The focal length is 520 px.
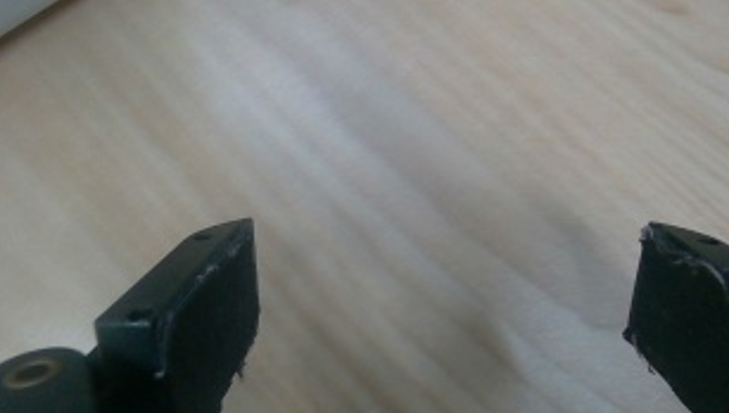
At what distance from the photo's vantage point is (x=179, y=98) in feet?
0.459

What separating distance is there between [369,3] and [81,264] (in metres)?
0.105

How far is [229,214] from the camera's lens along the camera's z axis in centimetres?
13.0

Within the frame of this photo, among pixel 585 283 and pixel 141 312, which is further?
pixel 585 283

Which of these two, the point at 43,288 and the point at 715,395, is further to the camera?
the point at 43,288

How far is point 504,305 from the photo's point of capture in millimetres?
128

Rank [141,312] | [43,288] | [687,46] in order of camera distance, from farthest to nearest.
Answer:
1. [687,46]
2. [43,288]
3. [141,312]

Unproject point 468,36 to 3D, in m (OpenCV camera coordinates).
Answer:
(0.031, -0.051, 0.155)

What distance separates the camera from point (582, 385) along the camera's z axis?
0.401 ft

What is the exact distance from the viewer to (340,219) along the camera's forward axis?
132 mm

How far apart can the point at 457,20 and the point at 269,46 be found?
5.6 centimetres

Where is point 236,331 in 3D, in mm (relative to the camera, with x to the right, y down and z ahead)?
(-22, 21, 87)

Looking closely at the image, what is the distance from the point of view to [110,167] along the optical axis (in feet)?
0.432

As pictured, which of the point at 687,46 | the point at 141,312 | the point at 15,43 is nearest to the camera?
the point at 141,312

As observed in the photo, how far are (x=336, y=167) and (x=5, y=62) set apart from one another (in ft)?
0.292

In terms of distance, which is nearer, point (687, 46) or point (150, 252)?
point (150, 252)

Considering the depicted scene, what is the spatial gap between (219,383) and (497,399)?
7.0 cm

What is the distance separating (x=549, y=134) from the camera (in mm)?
146

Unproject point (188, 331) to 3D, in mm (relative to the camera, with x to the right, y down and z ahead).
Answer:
(-24, 17, 70)

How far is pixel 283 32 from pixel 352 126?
3.5 centimetres

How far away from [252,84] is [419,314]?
7.6 cm

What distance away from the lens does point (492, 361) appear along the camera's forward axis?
0.123 metres

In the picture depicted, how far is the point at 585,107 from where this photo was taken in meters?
0.150
